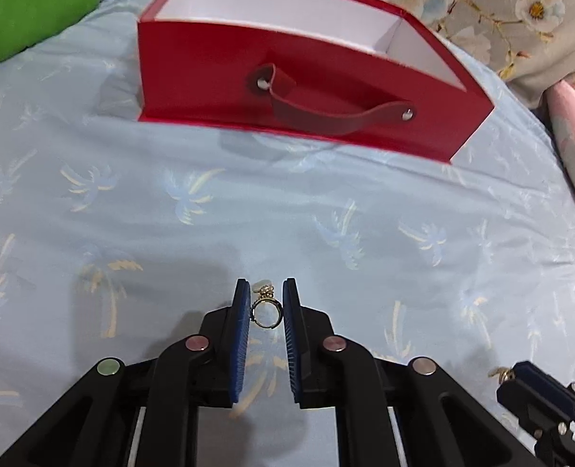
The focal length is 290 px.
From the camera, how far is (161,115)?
213mm

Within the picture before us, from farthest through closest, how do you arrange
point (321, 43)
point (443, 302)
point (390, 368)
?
point (443, 302) → point (321, 43) → point (390, 368)

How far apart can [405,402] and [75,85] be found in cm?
35.3

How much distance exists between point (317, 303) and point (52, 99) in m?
0.307

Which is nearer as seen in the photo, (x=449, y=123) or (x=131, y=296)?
(x=131, y=296)

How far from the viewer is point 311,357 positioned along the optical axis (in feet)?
0.264

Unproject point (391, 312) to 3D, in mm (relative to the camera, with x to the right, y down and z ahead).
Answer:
(69, 53, 183)

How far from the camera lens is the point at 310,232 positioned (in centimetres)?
19.8

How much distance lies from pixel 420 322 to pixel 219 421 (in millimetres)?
143

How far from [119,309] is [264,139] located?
0.166m

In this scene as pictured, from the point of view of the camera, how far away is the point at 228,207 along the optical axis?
0.627ft

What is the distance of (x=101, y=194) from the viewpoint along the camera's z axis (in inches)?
6.66

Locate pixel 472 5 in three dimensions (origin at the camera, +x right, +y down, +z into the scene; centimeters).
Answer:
(40.8, -46.2, 37.9)

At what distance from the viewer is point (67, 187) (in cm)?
16.3

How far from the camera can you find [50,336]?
4.60 inches

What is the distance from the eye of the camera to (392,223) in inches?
8.73

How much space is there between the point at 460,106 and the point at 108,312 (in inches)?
12.53

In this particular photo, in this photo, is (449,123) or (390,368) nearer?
(390,368)

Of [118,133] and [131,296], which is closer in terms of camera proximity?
[131,296]

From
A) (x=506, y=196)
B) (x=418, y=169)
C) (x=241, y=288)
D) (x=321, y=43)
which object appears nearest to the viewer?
(x=241, y=288)

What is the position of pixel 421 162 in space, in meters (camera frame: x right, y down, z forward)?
(0.138, -0.070, 0.273)

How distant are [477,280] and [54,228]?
328 mm

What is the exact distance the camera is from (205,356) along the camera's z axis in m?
0.077
